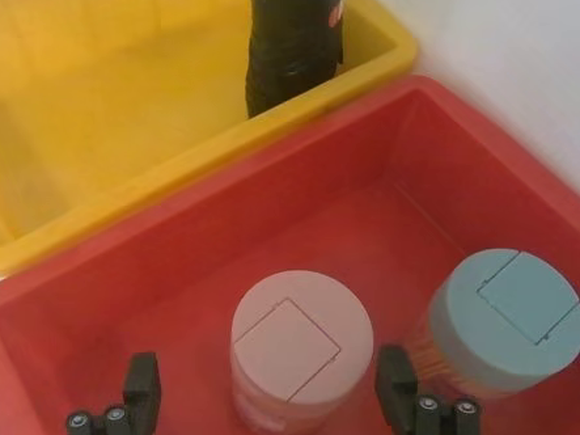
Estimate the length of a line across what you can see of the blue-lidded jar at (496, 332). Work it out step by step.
True size ≈ 4.9 cm
Endpoints: (461, 262), (524, 389)
Size in pixels = √((524 - 461)² + (389 - 262)²) = 142 px
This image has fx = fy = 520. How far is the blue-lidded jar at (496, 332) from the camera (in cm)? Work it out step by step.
Distance = focal length · true size / size in pixels = 520 · 4.9 / 142 = 17.9 cm
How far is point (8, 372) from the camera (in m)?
0.182
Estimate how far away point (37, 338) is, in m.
0.223
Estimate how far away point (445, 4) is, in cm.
24.7
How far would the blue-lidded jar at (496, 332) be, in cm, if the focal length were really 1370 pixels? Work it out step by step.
Distance = focal length · true size / size in pixels = 1370 · 4.9 / 142 = 47.3 cm
